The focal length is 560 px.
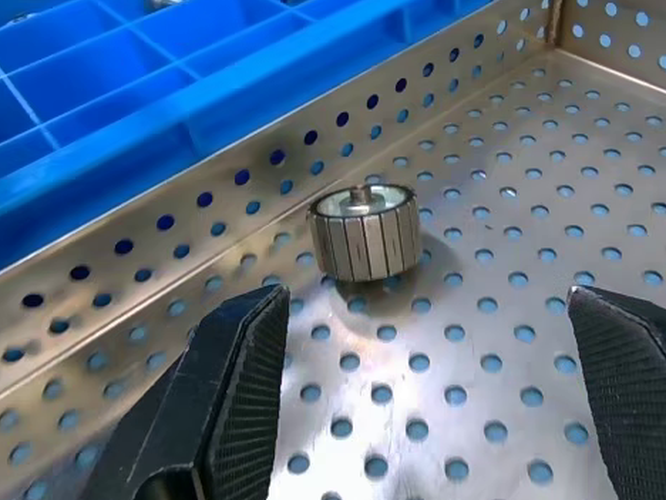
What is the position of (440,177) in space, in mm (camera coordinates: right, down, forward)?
(42, -28, 217)

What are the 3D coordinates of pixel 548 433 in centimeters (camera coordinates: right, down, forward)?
(5.7, 4.9, 14.5)

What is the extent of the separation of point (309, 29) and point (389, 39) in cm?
3.2

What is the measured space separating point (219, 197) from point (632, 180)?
0.150 m

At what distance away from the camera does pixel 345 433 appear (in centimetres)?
15.4

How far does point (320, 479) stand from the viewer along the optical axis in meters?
0.147

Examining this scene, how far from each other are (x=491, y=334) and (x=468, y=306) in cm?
1.2

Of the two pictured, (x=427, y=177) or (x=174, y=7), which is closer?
(x=427, y=177)

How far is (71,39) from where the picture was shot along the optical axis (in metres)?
0.295

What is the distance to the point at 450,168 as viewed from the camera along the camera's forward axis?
219 mm

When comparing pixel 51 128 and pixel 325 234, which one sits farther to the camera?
pixel 51 128

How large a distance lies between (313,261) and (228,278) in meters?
0.030

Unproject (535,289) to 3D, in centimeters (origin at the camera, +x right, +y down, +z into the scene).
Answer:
(6.5, 1.3, 17.6)

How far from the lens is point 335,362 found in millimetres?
170

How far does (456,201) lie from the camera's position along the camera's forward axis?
0.207 metres

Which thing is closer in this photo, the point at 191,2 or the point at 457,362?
the point at 457,362

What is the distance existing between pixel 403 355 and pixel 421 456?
31mm

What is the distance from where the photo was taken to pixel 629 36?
235 mm

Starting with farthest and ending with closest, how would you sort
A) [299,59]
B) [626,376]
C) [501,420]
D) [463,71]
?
[463,71] → [299,59] → [501,420] → [626,376]

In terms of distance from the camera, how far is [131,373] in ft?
0.576

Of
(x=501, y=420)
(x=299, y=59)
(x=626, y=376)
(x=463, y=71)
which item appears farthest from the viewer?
(x=463, y=71)

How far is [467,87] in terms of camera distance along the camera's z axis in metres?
0.244

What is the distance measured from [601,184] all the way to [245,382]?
0.571 ft
